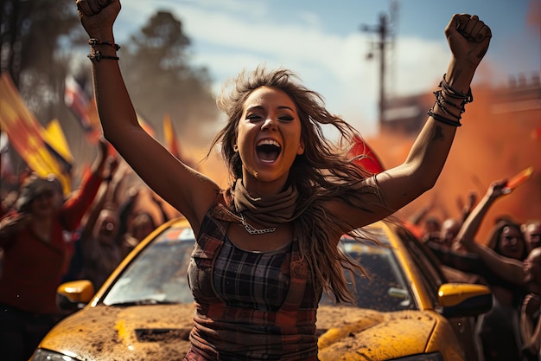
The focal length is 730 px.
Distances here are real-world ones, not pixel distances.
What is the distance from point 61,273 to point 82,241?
1.33m

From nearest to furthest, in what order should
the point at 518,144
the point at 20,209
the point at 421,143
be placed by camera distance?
the point at 421,143, the point at 20,209, the point at 518,144

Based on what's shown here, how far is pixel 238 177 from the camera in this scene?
113 inches

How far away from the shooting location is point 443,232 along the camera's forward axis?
25.6 ft

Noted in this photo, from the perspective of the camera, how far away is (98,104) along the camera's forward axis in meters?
2.52

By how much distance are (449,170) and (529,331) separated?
8528mm

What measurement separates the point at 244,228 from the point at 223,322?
352 millimetres

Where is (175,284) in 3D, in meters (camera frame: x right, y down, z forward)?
(-0.56, 0.61, 4.28)

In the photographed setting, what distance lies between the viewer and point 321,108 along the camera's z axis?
9.29 ft

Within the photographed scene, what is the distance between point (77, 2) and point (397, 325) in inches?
83.6

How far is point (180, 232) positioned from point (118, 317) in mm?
950

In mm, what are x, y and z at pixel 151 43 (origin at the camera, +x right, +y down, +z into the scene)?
(-3276, -3764, 20047)

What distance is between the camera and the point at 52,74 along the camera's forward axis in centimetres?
1792

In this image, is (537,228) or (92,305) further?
(537,228)

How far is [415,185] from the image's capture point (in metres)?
2.38

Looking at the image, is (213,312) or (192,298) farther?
(192,298)

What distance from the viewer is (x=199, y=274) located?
8.05ft

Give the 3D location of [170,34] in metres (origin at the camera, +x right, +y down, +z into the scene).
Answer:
(-2.59, -3.78, 18.84)

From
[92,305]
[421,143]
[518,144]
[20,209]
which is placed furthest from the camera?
[518,144]

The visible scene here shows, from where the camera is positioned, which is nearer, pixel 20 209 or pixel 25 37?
pixel 20 209

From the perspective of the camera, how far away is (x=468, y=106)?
42.4 ft

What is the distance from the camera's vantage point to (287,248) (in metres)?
2.49

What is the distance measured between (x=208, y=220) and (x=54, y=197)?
3.31m
